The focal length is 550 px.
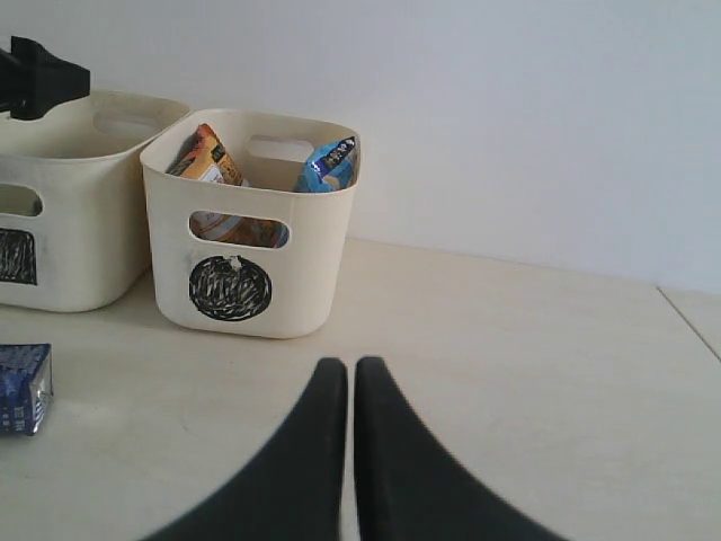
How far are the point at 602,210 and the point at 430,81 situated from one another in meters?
0.255

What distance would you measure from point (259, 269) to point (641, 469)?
0.320 metres

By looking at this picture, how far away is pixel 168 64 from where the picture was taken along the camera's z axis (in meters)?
0.629

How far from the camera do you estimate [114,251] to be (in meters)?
0.479

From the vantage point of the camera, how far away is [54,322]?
470mm

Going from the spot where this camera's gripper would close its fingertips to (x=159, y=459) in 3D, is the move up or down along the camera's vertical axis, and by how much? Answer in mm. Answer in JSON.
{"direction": "down", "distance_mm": 103}

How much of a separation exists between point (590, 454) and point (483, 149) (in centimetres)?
35.2

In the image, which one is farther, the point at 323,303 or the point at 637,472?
the point at 323,303

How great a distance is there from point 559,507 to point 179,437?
0.832ft

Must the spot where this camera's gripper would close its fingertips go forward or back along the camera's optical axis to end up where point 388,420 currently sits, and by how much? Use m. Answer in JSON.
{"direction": "back", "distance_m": 0.031}

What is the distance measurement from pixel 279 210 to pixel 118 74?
0.351 m

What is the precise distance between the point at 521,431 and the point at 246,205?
0.881ft

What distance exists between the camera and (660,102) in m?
0.602

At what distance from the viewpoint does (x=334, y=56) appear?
0.609 meters

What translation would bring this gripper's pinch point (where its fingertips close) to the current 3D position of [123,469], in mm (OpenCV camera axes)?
(-145, 105, 226)

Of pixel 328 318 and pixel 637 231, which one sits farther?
pixel 637 231

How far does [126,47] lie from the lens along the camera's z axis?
0.625 metres

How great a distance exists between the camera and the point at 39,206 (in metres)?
0.443

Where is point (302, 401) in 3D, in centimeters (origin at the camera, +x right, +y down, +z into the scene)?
(-1.0, 2.6, 9.5)

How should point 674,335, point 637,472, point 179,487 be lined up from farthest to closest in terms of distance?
point 674,335, point 637,472, point 179,487

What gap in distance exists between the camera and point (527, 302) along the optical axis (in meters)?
0.611

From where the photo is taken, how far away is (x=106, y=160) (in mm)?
434

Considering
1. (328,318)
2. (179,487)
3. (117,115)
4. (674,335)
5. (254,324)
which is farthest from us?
(117,115)

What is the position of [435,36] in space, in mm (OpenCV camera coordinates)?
(82, -223, 591)

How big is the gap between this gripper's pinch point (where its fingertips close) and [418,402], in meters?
0.334

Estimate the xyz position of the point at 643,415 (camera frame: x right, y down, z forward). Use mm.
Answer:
(235, 138, 461)
